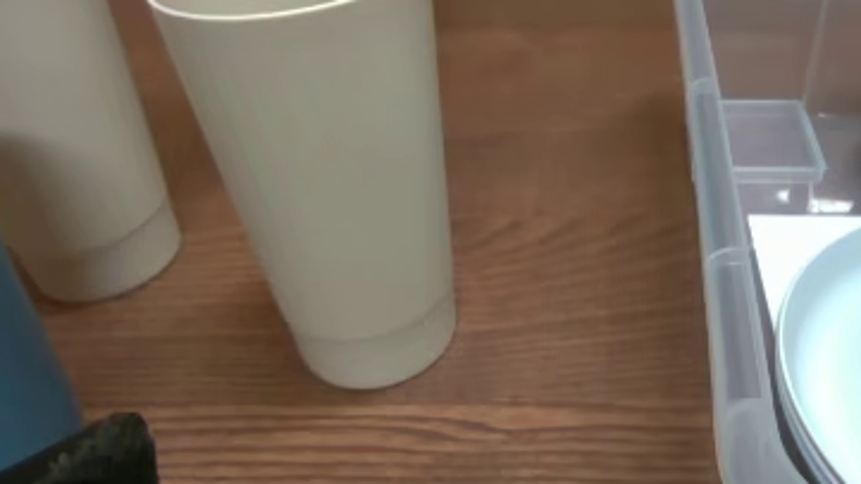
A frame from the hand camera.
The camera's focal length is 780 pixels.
Q: To reach the beige cup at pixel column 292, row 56 from the image centre, should the gripper move towards or away from the image's right edge? Format: JSON
A: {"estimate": "away from"}
Q: Would a gripper entering from the right border of the photo reach the beige cup sooner than one entering from the left border? Format: JSON
A: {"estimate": "no"}
